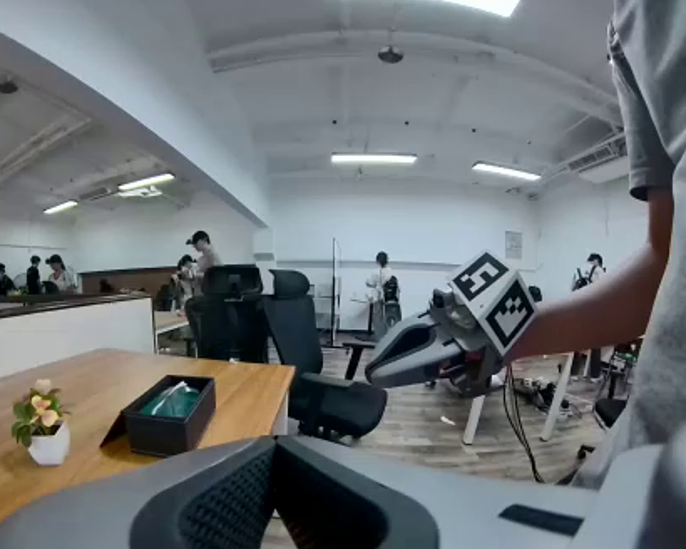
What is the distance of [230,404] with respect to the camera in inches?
22.29

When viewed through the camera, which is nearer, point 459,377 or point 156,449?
point 459,377

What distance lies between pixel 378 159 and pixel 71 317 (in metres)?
3.959

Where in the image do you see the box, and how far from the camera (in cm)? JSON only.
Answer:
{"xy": [168, 412], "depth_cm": 33.7}

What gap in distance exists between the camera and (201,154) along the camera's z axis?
6.903 feet

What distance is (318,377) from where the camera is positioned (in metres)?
1.074

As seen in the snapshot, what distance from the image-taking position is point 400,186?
197.59 inches

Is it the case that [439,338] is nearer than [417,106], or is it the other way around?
[439,338]

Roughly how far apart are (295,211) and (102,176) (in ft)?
13.551

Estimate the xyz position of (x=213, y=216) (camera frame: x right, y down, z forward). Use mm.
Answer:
(-2585, -1266, 4698)

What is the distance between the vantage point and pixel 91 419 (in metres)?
0.340

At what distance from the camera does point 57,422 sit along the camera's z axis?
21.0 cm

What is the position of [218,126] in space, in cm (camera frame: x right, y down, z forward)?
(-128.9, -173.1, 244.6)

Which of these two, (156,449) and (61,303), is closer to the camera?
(156,449)

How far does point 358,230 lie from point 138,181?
4.209m

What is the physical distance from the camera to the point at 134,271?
434.8cm

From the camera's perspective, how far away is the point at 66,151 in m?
2.481

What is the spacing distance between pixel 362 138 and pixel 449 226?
7.673 feet
